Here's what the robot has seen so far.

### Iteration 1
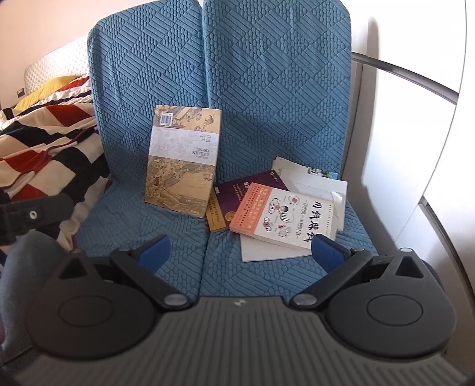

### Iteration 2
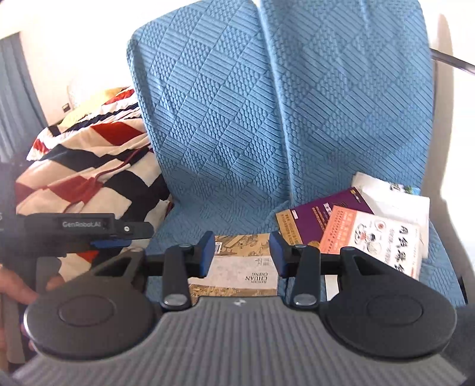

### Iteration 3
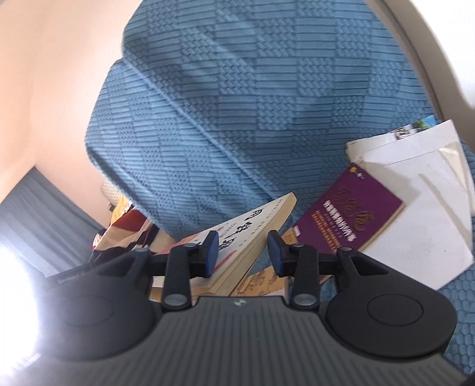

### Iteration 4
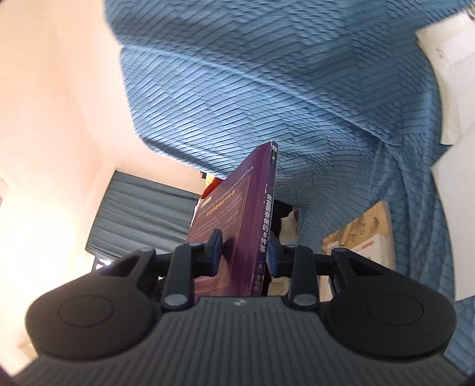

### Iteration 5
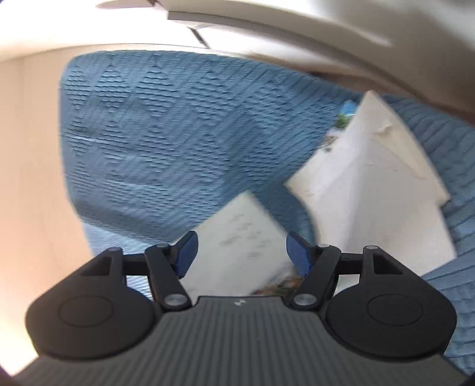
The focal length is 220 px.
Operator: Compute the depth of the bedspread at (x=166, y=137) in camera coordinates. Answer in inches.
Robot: 12.1
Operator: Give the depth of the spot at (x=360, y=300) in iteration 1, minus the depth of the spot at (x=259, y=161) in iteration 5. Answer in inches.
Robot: -11.0
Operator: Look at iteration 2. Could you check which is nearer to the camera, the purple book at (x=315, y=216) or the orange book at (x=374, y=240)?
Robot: orange book
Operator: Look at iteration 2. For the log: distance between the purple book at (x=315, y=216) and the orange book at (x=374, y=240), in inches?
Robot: 5.8
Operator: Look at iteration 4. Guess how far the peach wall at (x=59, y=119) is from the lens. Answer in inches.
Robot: 79.6
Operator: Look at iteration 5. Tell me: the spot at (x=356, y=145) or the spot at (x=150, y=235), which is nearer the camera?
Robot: spot at (x=356, y=145)
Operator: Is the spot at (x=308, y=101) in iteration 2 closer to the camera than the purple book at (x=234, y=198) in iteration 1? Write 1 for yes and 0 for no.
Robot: 1
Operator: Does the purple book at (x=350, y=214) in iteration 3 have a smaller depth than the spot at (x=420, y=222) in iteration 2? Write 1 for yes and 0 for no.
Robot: 1
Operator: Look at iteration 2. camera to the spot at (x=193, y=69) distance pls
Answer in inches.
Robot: 17.2
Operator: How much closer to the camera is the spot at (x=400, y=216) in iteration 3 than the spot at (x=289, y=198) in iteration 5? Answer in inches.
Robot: 5.1
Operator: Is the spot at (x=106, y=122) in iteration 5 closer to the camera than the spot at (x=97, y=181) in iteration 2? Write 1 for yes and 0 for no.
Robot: 1
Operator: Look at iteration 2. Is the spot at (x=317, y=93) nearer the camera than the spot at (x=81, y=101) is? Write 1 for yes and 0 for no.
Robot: 1
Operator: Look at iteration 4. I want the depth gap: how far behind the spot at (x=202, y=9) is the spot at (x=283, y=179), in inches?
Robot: 12.9
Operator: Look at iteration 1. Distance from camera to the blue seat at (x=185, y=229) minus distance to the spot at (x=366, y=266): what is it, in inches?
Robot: 16.0
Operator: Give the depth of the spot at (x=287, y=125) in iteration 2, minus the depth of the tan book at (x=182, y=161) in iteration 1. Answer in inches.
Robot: -3.9
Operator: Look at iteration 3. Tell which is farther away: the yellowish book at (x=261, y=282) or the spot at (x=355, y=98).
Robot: yellowish book at (x=261, y=282)
